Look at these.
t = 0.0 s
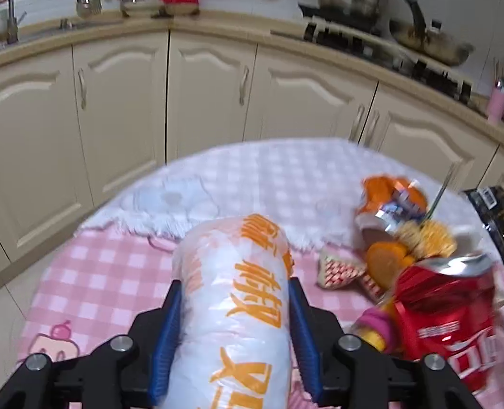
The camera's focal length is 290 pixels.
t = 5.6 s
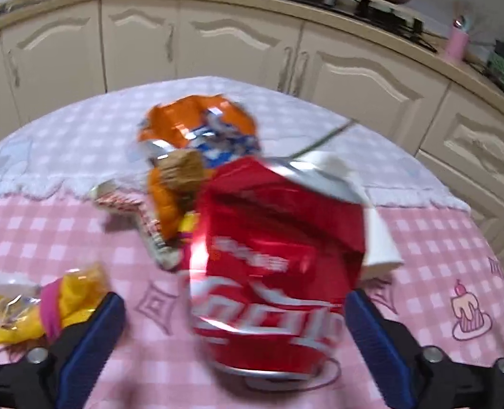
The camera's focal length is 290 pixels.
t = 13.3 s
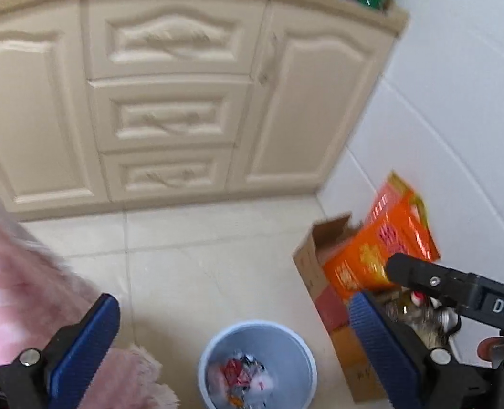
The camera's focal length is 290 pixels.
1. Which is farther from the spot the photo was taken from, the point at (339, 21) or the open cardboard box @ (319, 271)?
The open cardboard box @ (319, 271).
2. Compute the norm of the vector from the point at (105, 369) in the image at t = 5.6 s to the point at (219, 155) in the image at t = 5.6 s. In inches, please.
5.6 in.
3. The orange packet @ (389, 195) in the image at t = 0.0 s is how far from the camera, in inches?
9.6 in.
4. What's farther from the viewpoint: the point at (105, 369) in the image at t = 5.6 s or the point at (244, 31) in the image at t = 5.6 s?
The point at (244, 31) in the image at t = 5.6 s.
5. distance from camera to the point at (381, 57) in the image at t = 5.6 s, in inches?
24.3 in.
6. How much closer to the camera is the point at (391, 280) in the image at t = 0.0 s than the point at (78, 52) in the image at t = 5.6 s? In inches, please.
27.2 in.
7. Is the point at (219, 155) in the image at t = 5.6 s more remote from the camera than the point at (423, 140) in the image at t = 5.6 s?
Nope.
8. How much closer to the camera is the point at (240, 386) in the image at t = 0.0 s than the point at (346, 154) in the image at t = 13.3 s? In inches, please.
37.5 in.
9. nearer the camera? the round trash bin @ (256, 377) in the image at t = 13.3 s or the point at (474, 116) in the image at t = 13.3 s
The point at (474, 116) in the image at t = 13.3 s.
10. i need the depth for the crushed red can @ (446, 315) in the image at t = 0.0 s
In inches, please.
5.6 in.
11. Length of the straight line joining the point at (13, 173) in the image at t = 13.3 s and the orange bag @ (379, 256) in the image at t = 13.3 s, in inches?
43.8 in.
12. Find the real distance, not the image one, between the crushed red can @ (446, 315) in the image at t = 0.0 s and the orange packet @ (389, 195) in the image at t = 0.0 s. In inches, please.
5.0 in.
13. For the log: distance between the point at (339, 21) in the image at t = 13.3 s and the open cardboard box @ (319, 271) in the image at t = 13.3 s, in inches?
27.2 in.
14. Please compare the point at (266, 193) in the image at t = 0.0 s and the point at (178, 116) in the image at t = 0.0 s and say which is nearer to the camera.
The point at (266, 193) in the image at t = 0.0 s.
